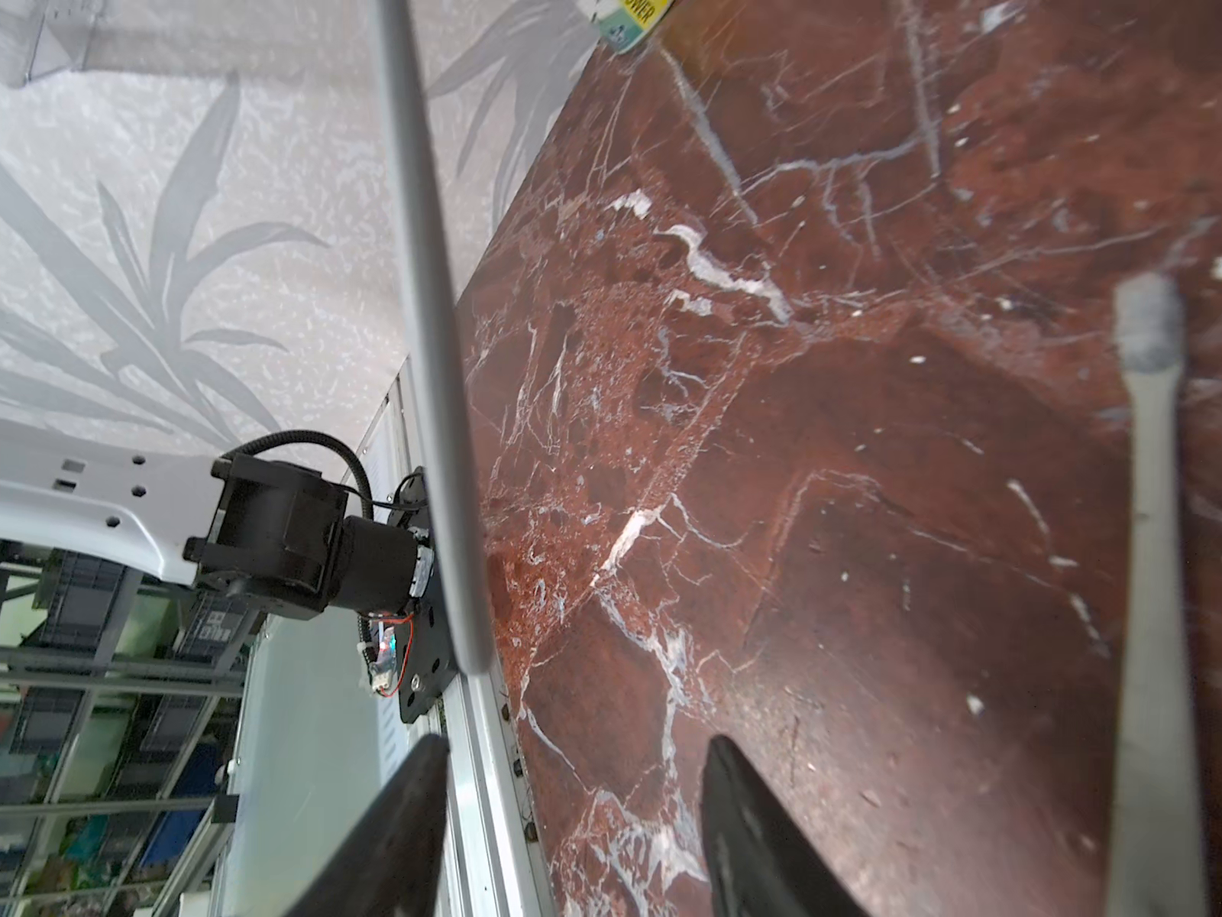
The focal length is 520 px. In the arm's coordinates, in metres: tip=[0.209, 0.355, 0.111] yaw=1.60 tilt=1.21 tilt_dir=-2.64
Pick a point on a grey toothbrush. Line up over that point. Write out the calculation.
Grey toothbrush: pixel (1155, 867)
Spot straight below the gripper: (840, 768)
Error right in the image ≈ 0.061 m
Error up in the image ≈ -0.017 m
Image right, in the arm's axes = (cos(yaw), sin(yaw)) = (cos(1.60), sin(1.60)) = (-0.029, 1.000)
Image up, in the arm's axes = (-sin(yaw), cos(yaw)) = (-1.000, -0.029)
Move = error right · image right + error up · image up = 0.061 · (-0.029, 1.000) + (-0.017) · (-1.000, -0.029) = (0.015, 0.061) m
New position = tip + move = (0.209, 0.355) + (0.015, 0.061) = (0.224, 0.416) m
Length of the move = √(0.015² + 0.061²) = 0.063 m
Lined up before moving (within 0.02 m)? 0.063 ≥ 0.02, so no
